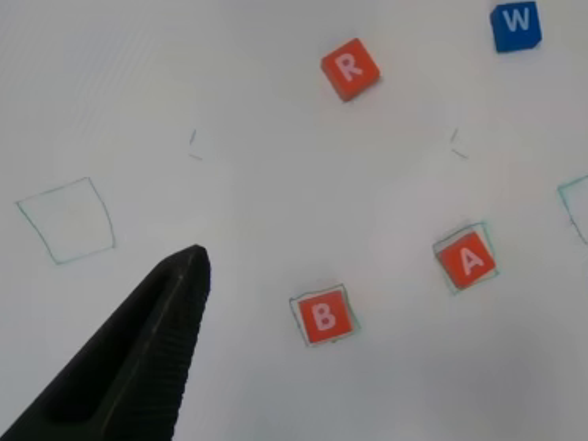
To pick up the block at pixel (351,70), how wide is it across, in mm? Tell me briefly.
Measured across, the block at pixel (351,70) comes to 33 millimeters.
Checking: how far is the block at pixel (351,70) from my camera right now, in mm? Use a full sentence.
The distance from the camera to the block at pixel (351,70) comes out to 344 millimeters.
